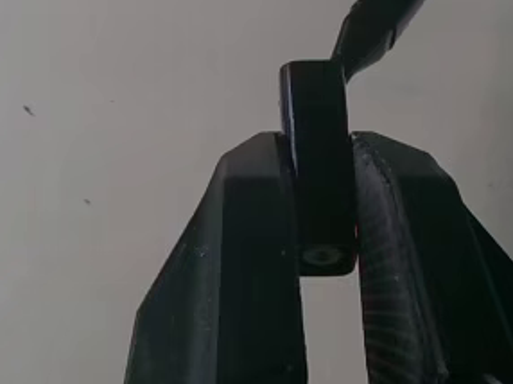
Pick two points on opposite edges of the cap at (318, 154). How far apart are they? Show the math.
Actual size ≈ 3.1 cm
Opposite edges: (308, 61), (333, 275)
Size in the image = √((333 - 308)² + (275 - 61)²) = 215 px
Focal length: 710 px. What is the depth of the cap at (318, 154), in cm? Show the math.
Distance = focal length × actual size / size in the image = 710 × 3.1 / 215 = 10.2 cm
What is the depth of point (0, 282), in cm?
13.0
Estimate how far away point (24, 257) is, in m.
0.14
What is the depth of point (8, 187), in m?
0.15
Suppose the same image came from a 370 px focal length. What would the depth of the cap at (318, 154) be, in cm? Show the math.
Distance = focal length × actual size / size in the image = 370 × 3.1 / 215 = 5.3 cm
